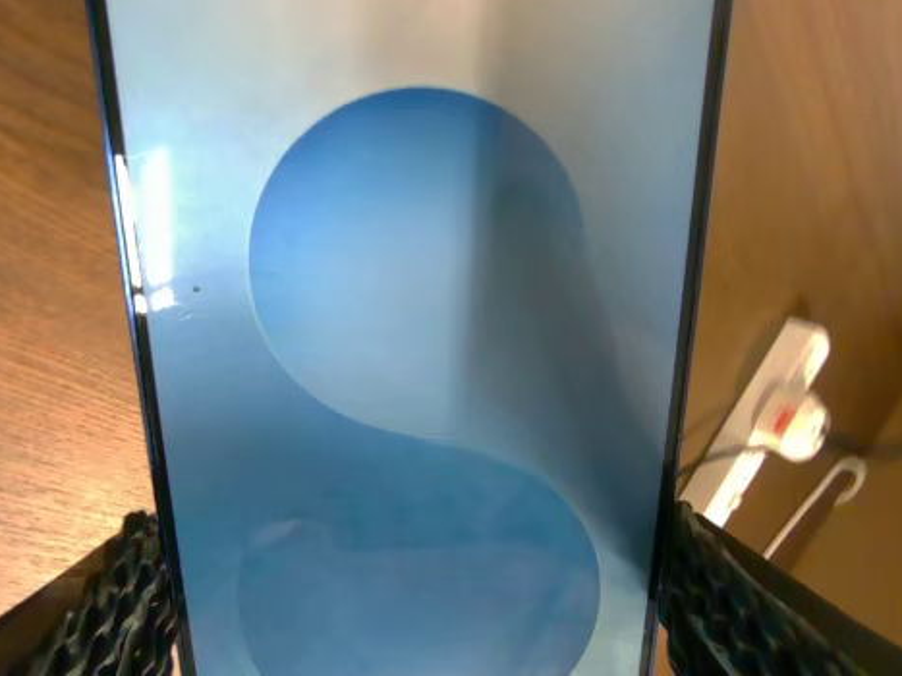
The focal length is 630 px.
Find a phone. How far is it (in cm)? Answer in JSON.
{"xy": [410, 151], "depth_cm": 7.8}
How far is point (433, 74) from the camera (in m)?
0.08
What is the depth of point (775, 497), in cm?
67.3
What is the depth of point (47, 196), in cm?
19.1
